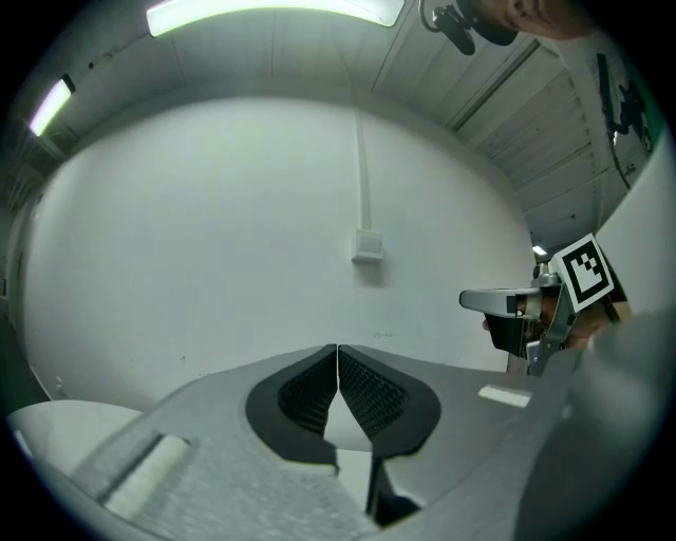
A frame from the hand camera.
Work out how far point [359, 258] is from the camera's viewpoint. -> The camera depth at point [359, 258] is 465 mm.
Work out how far point [454, 226] is from the camera's viewpoint. -> The camera depth at point [454, 226] is 652 mm.
Work out how far point [285, 217] is from the camera's viewpoint. -> The camera depth at point [285, 217] is 464 mm.
Work out how far point [372, 299] is from the camera's viewpoint. -> The camera depth at point [372, 299] is 477 mm.
Work out how far point [378, 191] is from the camera's viewpoint. -> The camera depth at point [378, 191] is 570 mm.
Work out how far point [420, 336] is from the camera's viewpoint. -> The camera depth at point [420, 336] is 492 mm.
Range to point [214, 188]? -> The distance from the camera to point [214, 188] comes out to 423 mm.
What's the straight distance from point [454, 226] over to point [214, 188]? -> As the crow flies, point [454, 226] to point [214, 188] is 1001 mm.
